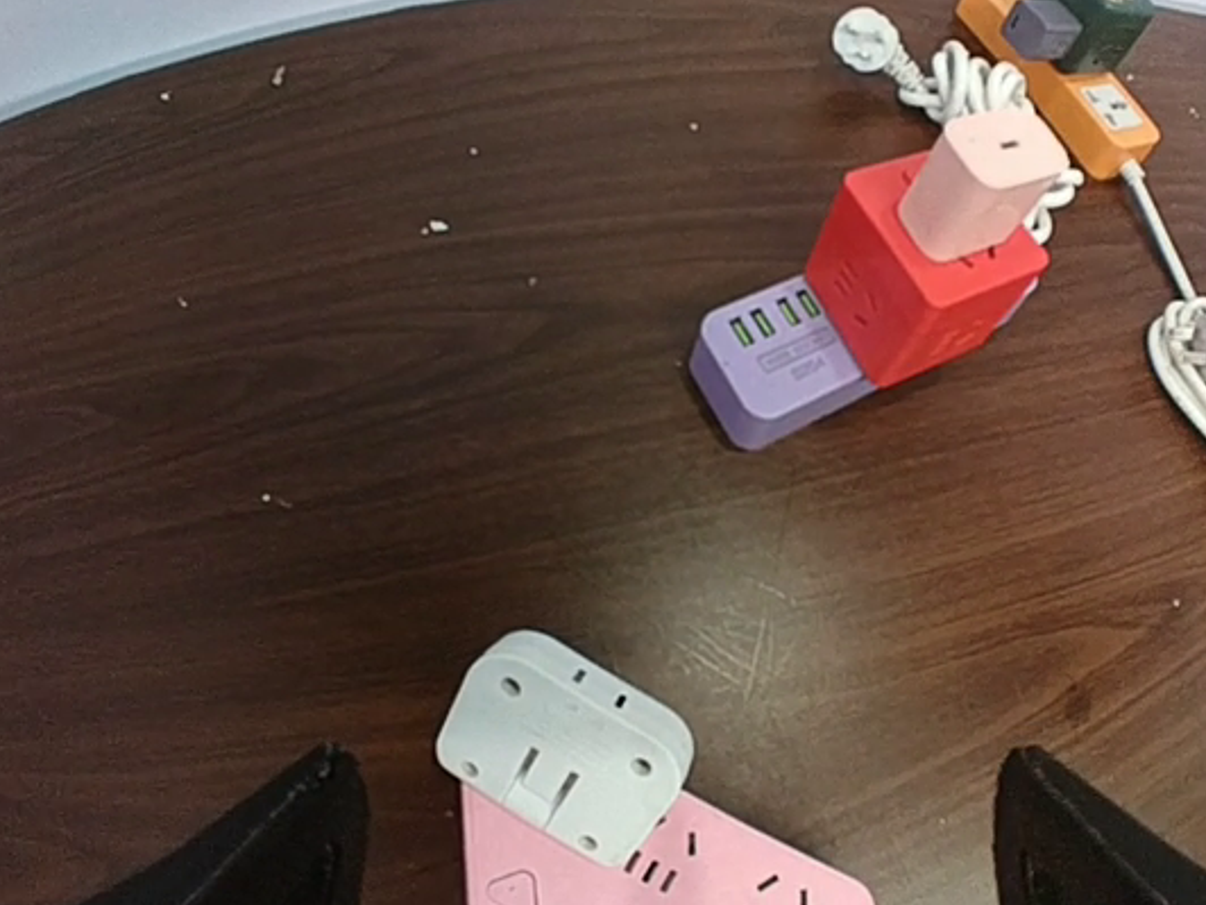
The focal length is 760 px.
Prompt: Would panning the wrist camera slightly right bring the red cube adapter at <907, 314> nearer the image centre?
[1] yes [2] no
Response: 1

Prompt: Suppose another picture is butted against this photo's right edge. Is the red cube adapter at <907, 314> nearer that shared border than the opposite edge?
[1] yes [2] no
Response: 1

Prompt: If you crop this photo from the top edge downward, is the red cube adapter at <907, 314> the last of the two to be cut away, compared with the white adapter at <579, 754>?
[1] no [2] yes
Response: 1

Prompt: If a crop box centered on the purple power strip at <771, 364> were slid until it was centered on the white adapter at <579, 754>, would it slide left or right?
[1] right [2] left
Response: 2

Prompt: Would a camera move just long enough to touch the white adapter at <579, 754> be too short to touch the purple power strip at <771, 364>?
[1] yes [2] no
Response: 1

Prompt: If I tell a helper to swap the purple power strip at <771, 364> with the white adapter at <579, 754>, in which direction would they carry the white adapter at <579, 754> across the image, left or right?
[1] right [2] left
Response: 1

